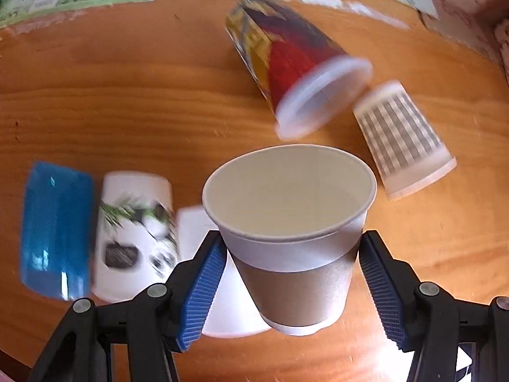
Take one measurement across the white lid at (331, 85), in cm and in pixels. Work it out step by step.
True size ≈ 8.0 cm
Edge pixels: (276, 132), (364, 59)
Size in the image = √((364 − 276)² + (132 − 59)²) = 114 px
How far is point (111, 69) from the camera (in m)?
0.213
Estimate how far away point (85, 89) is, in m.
0.205
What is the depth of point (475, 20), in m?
0.332
